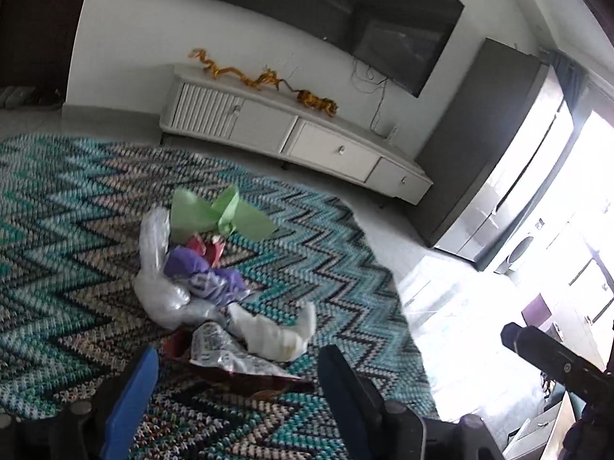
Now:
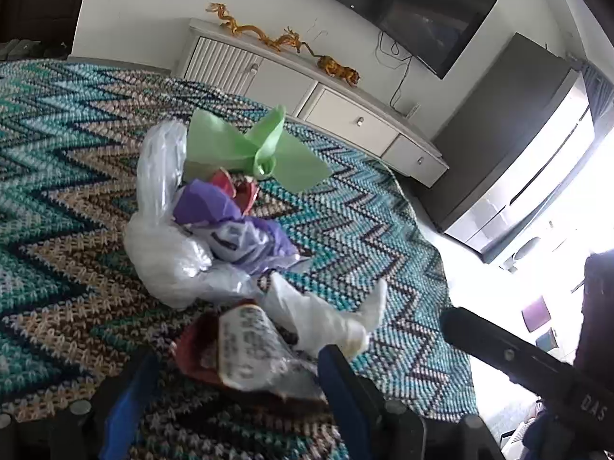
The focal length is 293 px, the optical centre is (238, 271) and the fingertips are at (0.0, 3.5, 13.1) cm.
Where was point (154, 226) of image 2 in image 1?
[153, 278]
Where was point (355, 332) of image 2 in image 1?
[290, 340]
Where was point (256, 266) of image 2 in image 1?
[219, 299]
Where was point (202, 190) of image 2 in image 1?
[181, 254]
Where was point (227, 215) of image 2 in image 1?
[196, 269]
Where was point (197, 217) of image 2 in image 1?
[178, 271]
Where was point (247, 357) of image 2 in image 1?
[205, 350]
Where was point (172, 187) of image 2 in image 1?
[162, 253]
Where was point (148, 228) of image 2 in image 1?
[149, 279]
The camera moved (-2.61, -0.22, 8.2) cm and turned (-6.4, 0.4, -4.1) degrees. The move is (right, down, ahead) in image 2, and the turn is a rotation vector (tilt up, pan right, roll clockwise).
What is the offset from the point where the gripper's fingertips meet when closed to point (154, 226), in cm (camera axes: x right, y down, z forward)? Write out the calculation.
Same point in image 1: (153, 278)
Lens distortion: too large to triangulate
Estimated depth ≈ 12.7 cm
Right of the camera ≈ -3.8 cm
Down from the camera ≈ -2.1 cm
Offset = (right, down, depth) - fingertips = (-3.8, -2.1, 12.7) - (0.0, 3.5, 13.1) = (-3.8, -5.6, -0.4) cm
If I closed now, would that point be between the fingertips? no
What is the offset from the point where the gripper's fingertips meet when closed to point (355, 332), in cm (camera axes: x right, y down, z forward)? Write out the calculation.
Same point in image 1: (290, 340)
Lens distortion: too large to triangulate
Estimated depth ≈ 14.4 cm
Right of the camera ≈ 6.2 cm
Down from the camera ≈ 3.2 cm
Offset = (right, down, depth) - fingertips = (6.2, 3.2, 14.4) - (0.0, 3.5, 13.1) = (6.2, -0.3, 1.3) cm
If I closed now, would that point be between the fingertips? no
